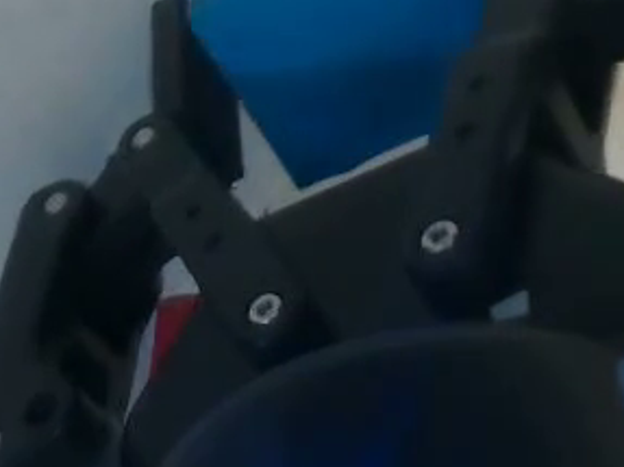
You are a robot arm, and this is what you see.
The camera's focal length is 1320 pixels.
<question>Camera-to-spot at pixel (116,135) range? No need to be exact. Use a full sentence.</question>
<answer>Looking through the camera, the spot at pixel (116,135) is about 30 centimeters away.</answer>
<question>Camera-to-spot at pixel (618,109) range? No need to be exact. Use a full sentence.</question>
<answer>Looking through the camera, the spot at pixel (618,109) is about 30 centimeters away.</answer>
<question>Camera-to-spot at pixel (7,29) range? No need to be exact. Use a full sentence.</question>
<answer>Looking through the camera, the spot at pixel (7,29) is about 28 centimeters away.</answer>
<question>Camera-to-spot at pixel (120,79) range? No need to be exact. Use a full sentence.</question>
<answer>Looking through the camera, the spot at pixel (120,79) is about 29 centimeters away.</answer>
<question>Give an estimate of the distance between the spot at pixel (7,29) and the spot at pixel (120,79). No need to be exact. Use a full sentence.</question>
<answer>The distance of the spot at pixel (7,29) from the spot at pixel (120,79) is about 3 centimeters.</answer>
